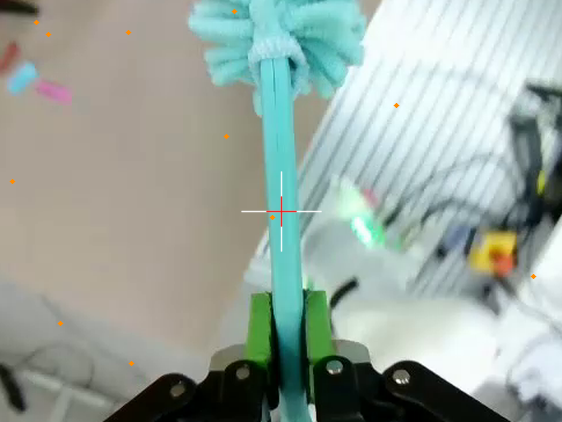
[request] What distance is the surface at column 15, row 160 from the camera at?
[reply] around 494mm
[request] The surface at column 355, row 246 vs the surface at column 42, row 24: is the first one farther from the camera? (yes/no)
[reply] yes
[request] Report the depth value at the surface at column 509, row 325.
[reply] around 712mm
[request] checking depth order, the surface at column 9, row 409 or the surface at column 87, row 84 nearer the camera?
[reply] the surface at column 87, row 84
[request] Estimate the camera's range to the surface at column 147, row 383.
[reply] around 1769mm
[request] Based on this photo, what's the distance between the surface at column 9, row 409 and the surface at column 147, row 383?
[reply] around 969mm
